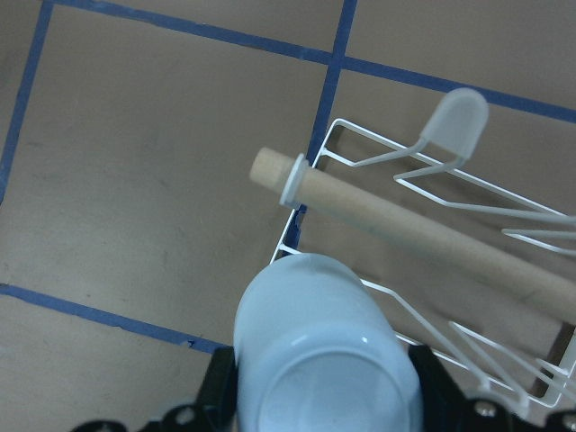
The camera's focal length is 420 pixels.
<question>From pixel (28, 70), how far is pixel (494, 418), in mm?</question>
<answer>~383 millimeters</answer>
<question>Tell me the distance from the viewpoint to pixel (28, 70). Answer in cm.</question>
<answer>~33.1 centimeters</answer>
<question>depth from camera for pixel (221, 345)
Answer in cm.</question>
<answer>~32.0 centimeters</answer>
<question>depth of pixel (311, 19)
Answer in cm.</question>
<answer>~31.7 centimeters</answer>
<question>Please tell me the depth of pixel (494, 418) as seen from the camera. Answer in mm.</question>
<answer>~103 millimeters</answer>
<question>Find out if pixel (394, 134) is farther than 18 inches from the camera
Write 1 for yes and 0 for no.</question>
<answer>0</answer>
